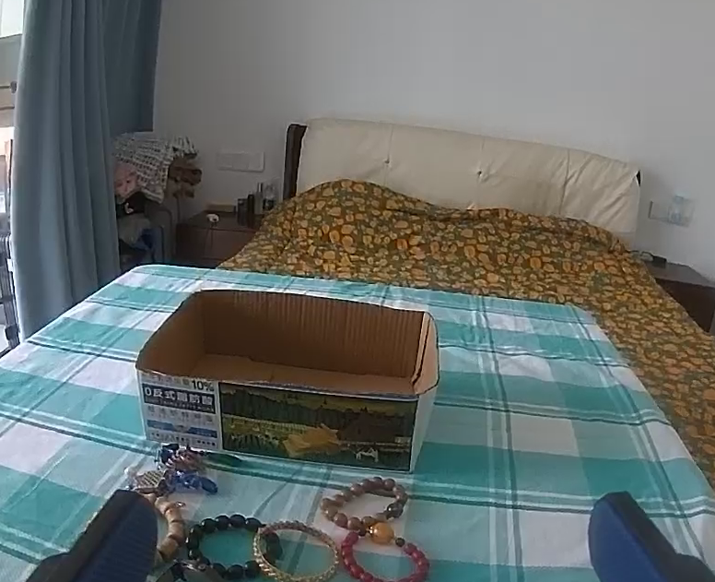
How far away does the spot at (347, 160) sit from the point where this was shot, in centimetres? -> Approximately 264.8 centimetres.
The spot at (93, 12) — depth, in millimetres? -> Approximately 1844 millimetres.
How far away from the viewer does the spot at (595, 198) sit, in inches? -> Approximately 100.5 inches.
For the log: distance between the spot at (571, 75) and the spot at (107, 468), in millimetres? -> Approximately 2739 millimetres.
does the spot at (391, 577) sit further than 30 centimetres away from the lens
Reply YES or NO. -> YES.
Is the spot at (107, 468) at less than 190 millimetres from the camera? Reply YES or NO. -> NO.
